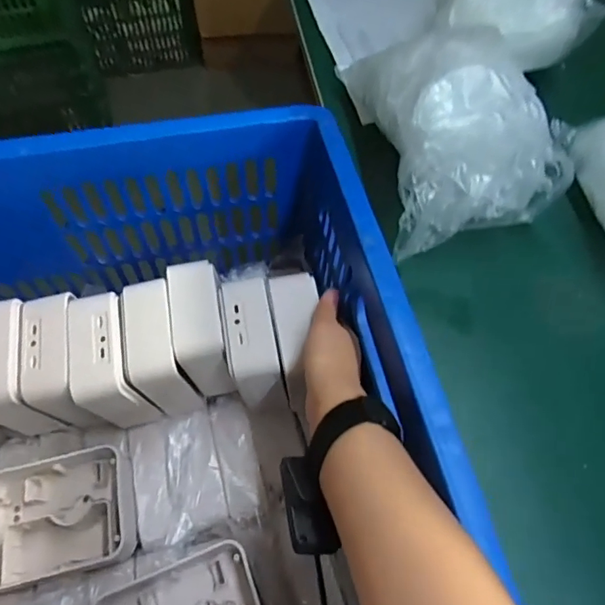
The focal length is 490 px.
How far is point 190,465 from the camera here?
0.487m

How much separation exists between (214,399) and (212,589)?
177 mm

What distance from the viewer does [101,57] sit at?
63.49 inches

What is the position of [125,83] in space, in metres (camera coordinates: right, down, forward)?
(-0.612, -0.755, 1.696)

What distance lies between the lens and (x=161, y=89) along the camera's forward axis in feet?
5.620

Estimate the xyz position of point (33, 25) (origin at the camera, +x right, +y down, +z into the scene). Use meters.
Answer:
(-0.616, -0.634, 1.128)

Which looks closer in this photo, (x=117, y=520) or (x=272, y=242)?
(x=117, y=520)

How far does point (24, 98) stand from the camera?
1.263m

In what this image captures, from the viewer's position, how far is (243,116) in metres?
0.438

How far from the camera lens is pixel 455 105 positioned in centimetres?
39.8

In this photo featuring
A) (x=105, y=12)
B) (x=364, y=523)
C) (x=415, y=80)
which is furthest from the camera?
(x=105, y=12)

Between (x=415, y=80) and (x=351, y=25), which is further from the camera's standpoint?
(x=351, y=25)

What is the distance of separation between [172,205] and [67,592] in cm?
36.3

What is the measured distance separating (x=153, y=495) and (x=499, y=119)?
451 millimetres

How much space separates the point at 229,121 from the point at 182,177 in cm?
7.1

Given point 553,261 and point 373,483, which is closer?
point 373,483

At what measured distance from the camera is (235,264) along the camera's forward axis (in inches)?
23.24

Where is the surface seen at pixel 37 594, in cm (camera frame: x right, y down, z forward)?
(-23.1, 25.5, 43.0)

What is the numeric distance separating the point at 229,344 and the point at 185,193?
16.4 centimetres

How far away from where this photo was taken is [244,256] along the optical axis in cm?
58.5

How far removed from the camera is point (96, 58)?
160.7cm

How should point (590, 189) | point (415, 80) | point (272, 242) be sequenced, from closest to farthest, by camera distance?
point (415, 80) < point (590, 189) < point (272, 242)

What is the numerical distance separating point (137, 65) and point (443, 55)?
1.551 meters
